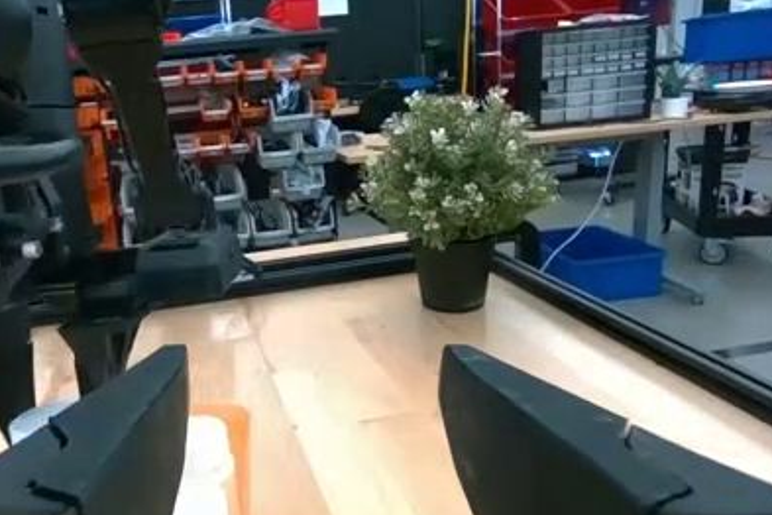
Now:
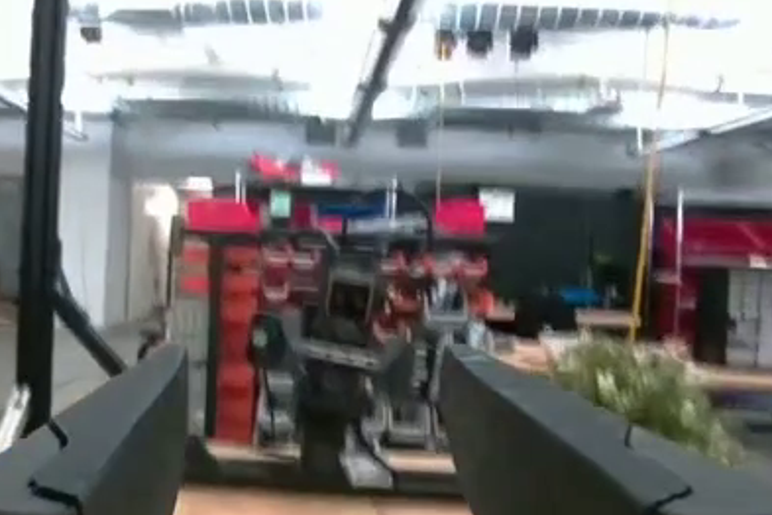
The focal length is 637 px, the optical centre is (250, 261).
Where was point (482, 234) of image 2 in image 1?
[318, 31]
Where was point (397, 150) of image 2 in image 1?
out of view
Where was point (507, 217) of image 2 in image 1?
[342, 9]
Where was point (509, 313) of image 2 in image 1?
[353, 107]
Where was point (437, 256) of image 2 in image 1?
[276, 58]
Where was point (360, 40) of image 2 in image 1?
out of view
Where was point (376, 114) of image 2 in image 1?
out of view
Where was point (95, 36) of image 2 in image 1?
out of view
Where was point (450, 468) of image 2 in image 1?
[309, 255]
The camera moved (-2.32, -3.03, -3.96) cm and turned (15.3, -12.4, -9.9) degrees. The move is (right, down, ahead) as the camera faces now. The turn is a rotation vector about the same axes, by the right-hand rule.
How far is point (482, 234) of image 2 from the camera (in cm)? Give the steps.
Same point in image 1: (318, 31)
Lens distortion: small
Corrected for the turn = (318, 31) rotated by (-15.3, 12.4, 9.9) degrees = (480, 230)
Disparity in y = 230 - 234 = -4 px, too small to triangulate
Depth ~ 228.1 cm
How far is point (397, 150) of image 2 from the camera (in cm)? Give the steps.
Same point in image 1: out of view, so can't triangulate
Depth ~ 497.4 cm
